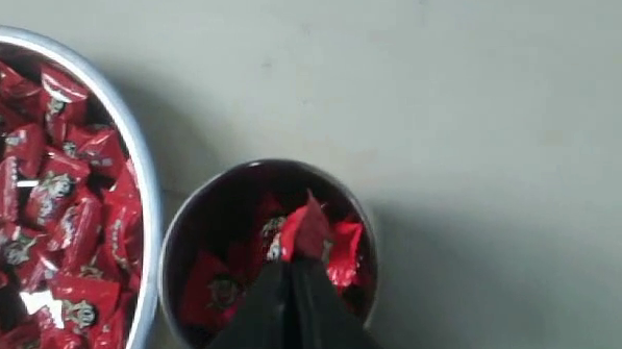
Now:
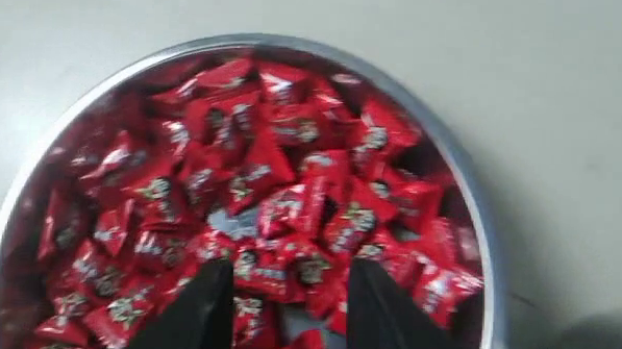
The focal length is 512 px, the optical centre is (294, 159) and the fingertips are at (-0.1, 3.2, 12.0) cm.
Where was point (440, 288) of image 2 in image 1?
[120, 223]
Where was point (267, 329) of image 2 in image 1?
out of view
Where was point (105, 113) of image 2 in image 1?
out of view
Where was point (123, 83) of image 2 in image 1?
out of view
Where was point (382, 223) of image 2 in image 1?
[78, 182]
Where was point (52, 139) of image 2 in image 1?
out of view
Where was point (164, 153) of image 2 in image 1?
out of view
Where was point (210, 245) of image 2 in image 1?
out of view
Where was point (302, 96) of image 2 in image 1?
out of view
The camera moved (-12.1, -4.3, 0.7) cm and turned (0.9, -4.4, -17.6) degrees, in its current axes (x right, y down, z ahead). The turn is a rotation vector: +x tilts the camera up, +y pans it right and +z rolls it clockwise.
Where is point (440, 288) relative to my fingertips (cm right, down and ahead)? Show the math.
Match in image 1: (120, 223)
Lens distortion: small
Corrected for the turn = (120, 223) rotated by (-0.9, 4.4, 17.6) degrees = (150, 181)
Disparity in x = 150 − 440 = -290 px
Pixels from centre = 150 − 294 = -144 px
Depth = (focal length × move right − pixels from centre × move ahead) ÷ disparity = (512 × (-12.1) − (-144) × 0.7) ÷ (-290) = (-6195.2 − (-100.8)) ÷ (-290) = -6094.4 ÷ (-290) = 21.0 cm
Right of the camera = (x − centre x) × depth ÷ focal length = (440 − 294) × 21.0 ÷ 512 = 6.0 cm
Down from the camera = (y − centre y) × depth ÷ focal length = (288 − 159) × 21.0 ÷ 512 = 5.3 cm
Offset = (right, down, depth) − fingertips = (6.0, 5.3, 21.0) − (-0.1, 3.2, 12.0) = (6.1, 2.1, 9.0) cm
If I closed now, would that point be between the fingertips? no
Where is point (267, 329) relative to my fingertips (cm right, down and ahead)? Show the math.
Match in image 1: out of view, so can't triangulate
Depth by eye ≈ 22.9 cm
Right of the camera = (x − centre x) × depth ÷ focal length = (267 − 294) × 22.9 ÷ 512 = -1.2 cm
Down from the camera = (y − centre y) × depth ÷ focal length = (329 − 159) × 22.9 ÷ 512 = 7.6 cm
Offset = (right, down, depth) − fingertips = (-1.2, 7.6, 22.9) − (-0.1, 3.2, 12.0) = (-1.1, 4.4, 10.9) cm
If I closed now, would that point be between the fingertips? no
